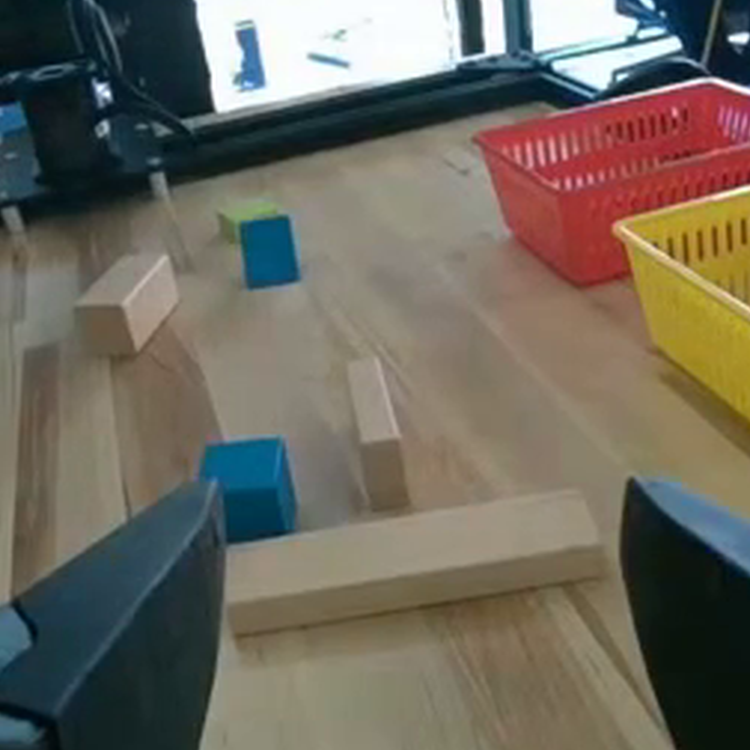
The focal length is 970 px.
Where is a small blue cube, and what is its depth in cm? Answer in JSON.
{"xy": [248, 468], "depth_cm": 33.8}
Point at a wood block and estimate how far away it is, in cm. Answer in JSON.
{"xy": [480, 549], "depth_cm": 30.9}
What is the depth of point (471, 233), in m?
0.564
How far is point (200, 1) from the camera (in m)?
1.084
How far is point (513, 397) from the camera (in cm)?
40.7
